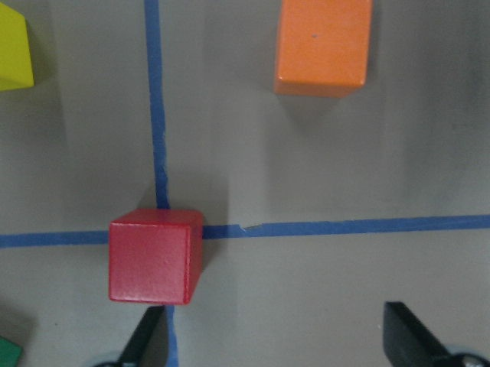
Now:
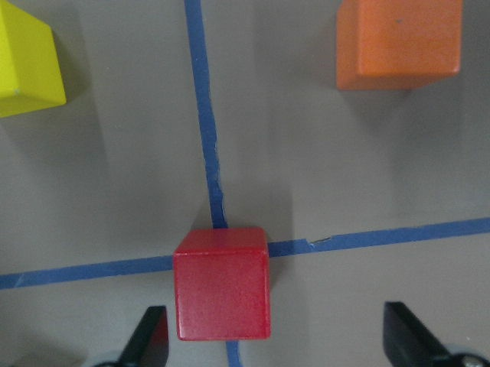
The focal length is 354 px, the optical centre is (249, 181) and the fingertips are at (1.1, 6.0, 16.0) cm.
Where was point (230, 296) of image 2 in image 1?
[157, 265]
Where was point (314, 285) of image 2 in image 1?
[243, 267]
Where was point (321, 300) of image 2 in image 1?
[249, 280]
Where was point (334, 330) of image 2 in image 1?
[259, 309]
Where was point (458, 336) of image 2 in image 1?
[371, 324]
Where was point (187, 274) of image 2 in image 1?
[120, 242]
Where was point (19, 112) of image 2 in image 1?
out of view
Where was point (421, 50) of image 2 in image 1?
[332, 63]
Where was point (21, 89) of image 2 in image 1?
out of view
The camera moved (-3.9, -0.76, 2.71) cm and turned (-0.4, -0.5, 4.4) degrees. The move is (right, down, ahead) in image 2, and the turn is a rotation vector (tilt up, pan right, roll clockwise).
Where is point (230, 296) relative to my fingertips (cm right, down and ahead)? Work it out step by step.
Match in image 1: (157, 265)
Lens distortion: small
Corrected for the turn = (157, 265) rotated by (0.4, 0.5, -4.4) degrees = (167, 269)
Disparity in x = 167 − 230 = -63 px
Pixels from centre = 167 − 249 = -82 px
Depth = (focal length × move right − pixels from centre × move ahead) / disparity = (354 × (-3.9) − (-82) × 2.71) / (-63) = (-1380.6 − (-222.22)) / (-63) = -1158.38 / (-63) = 18.4 cm
Right of the camera = (x − centre x) × depth / focal length = (230 − 249) × 18.4 / 354 = -1.0 cm
Down from the camera = (y − centre y) × depth / focal length = (296 − 181) × 18.4 / 354 = 6.0 cm
From the fingertips = (right, down, depth) − fingertips = (-1.0, 6.0, 18.4) − (1.1, 6.0, 16.0) = (-2.1, 0.0, 2.4) cm
Between the fingers? no
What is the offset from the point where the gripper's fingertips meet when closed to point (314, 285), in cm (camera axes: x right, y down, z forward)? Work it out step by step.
Match in image 1: (243, 267)
Lens distortion: small
Corrected for the turn = (243, 267) rotated by (0.4, 0.5, -4.4) degrees = (253, 264)
Disparity in x = 253 − 314 = -61 px
Pixels from centre = 253 − 249 = 4 px
Depth = (focal length × move right − pixels from centre × move ahead) / disparity = (354 × (-3.9) − 4 × 2.71) / (-61) = (-1380.6 − 10.84) / (-61) = -1391.44 / (-61) = 22.8 cm
Right of the camera = (x − centre x) × depth / focal length = (314 − 249) × 22.8 / 354 = 4.2 cm
Down from the camera = (y − centre y) × depth / focal length = (285 − 181) × 22.8 / 354 = 6.7 cm
From the fingertips = (right, down, depth) − fingertips = (4.2, 6.7, 22.8) − (1.1, 6.0, 16.0) = (3.1, 0.7, 6.8) cm
Between the fingers? no
